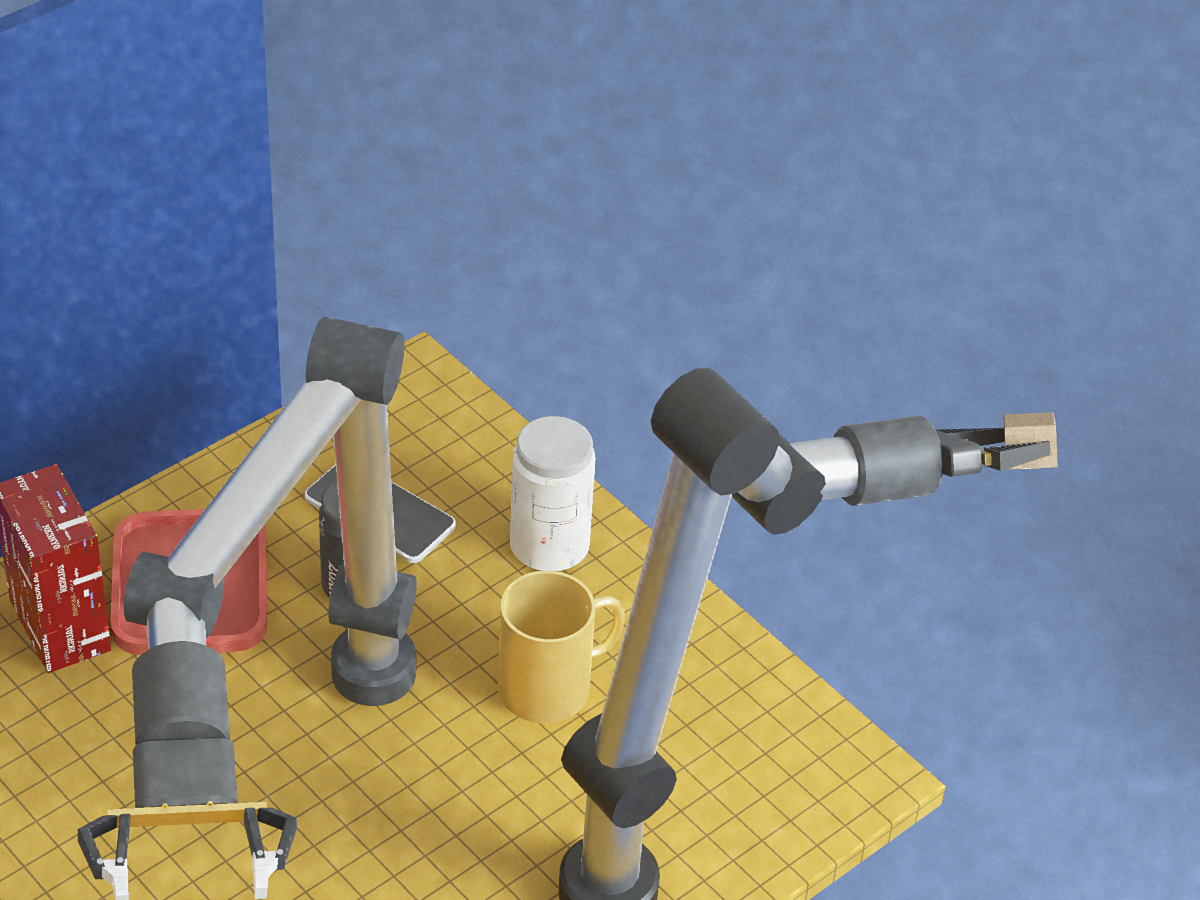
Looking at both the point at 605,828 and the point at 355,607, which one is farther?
the point at 355,607

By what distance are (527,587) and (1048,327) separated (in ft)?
5.056

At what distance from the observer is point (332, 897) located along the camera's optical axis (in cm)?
239.1

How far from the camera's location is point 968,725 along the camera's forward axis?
3.360 metres

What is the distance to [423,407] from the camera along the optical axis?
2812 mm

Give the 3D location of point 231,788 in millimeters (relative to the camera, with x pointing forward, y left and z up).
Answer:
(2127, 282, -259)

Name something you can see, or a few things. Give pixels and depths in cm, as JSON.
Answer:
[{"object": "jar", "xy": [552, 493], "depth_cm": 258.0}, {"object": "mug", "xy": [550, 645], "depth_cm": 245.7}]

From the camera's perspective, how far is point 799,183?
4055mm

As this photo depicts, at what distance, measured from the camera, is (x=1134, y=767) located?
3.327 meters

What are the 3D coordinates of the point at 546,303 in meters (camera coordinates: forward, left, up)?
(3.849, 0.074, 0.203)

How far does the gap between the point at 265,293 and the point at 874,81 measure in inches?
55.23

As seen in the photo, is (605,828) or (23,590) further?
(23,590)

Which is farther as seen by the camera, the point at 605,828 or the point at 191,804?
the point at 605,828

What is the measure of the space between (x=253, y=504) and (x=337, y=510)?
1.072ft

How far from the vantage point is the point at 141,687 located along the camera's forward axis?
7.104ft

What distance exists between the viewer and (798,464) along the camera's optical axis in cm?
225.9

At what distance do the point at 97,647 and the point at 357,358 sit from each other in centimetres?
51.5

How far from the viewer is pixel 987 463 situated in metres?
2.302
